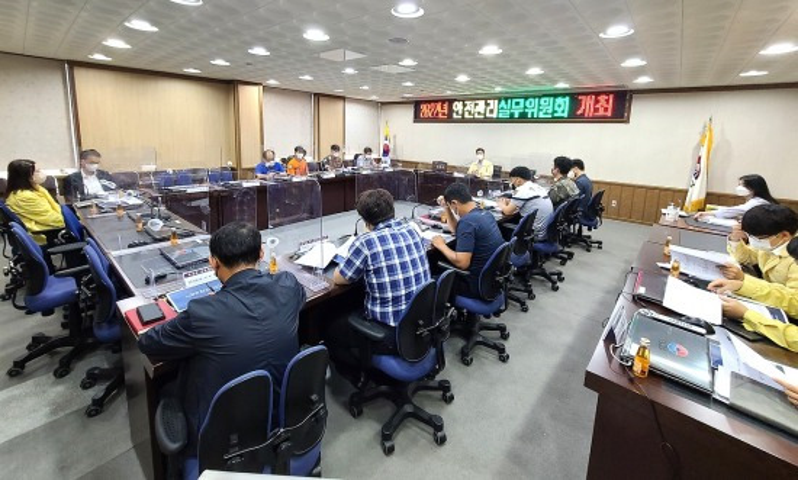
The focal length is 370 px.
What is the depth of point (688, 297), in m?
1.776
